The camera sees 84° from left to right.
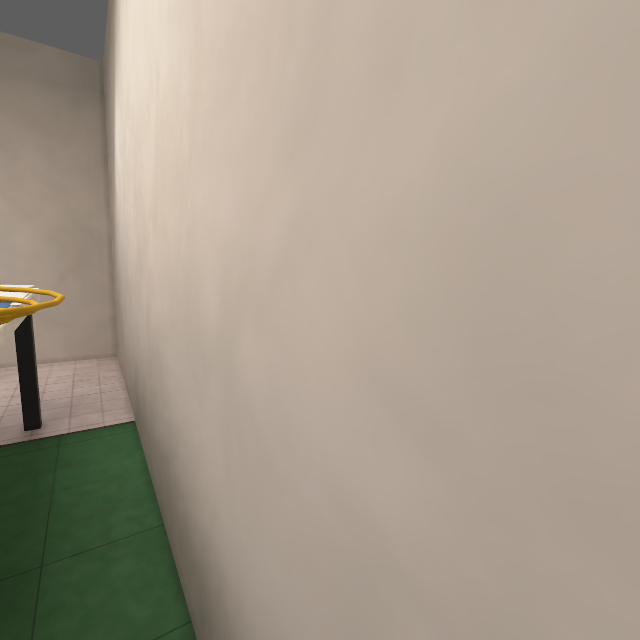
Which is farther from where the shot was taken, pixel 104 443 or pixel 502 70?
pixel 104 443

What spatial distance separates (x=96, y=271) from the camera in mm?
2959

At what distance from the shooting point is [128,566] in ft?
3.607

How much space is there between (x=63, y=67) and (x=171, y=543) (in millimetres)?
3327

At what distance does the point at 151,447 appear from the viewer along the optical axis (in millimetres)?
1467

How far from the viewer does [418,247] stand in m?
0.236

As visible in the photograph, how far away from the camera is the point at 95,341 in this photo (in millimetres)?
3043

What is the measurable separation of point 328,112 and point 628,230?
0.834 feet

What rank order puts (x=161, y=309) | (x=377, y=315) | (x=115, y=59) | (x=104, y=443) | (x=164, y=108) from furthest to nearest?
(x=115, y=59) → (x=104, y=443) → (x=161, y=309) → (x=164, y=108) → (x=377, y=315)

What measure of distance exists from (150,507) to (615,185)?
1636mm

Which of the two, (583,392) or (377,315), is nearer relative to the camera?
(583,392)

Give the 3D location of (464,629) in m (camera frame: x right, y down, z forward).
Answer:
(0.091, 0.195, 0.221)

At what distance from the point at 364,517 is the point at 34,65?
12.029 feet

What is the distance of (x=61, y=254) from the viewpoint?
281.0cm

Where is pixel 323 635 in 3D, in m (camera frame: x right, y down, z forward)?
(0.004, 0.330, 0.368)

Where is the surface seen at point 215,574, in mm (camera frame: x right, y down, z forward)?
(-213, 520, 717)

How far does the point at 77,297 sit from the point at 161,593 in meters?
2.644

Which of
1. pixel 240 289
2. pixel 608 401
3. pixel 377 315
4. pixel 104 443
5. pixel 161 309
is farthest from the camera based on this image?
pixel 104 443

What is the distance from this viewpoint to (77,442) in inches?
69.88

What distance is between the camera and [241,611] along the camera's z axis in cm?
58.9

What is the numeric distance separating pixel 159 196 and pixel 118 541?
1145 millimetres

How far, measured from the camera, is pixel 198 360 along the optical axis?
0.742 meters

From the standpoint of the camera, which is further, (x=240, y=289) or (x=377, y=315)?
(x=240, y=289)
